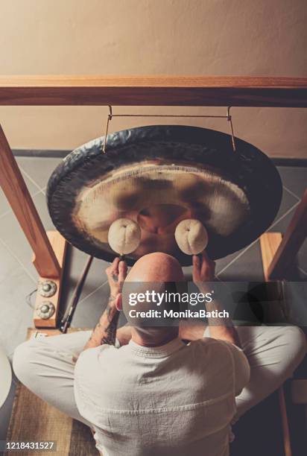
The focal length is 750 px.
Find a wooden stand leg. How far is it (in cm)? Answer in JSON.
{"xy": [50, 287], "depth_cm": 319.2}
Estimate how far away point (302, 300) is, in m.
2.998
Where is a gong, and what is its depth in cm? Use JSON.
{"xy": [163, 190], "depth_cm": 247.0}
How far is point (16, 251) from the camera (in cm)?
336.3
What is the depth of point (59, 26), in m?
3.037
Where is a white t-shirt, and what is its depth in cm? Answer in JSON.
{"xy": [161, 397], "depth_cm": 237.3}
